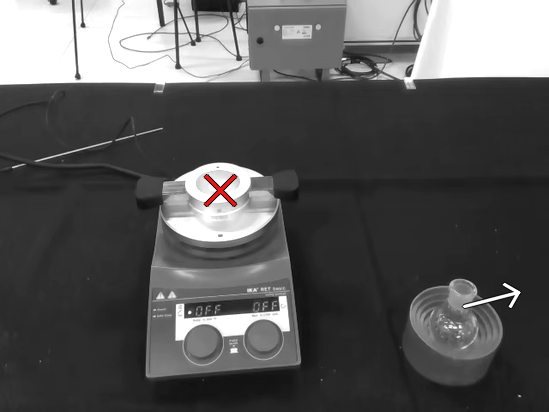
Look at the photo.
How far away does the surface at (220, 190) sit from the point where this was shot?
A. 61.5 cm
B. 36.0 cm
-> A
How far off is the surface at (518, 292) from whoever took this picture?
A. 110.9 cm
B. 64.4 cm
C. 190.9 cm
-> B
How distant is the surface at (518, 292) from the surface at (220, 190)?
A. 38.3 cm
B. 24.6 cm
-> A
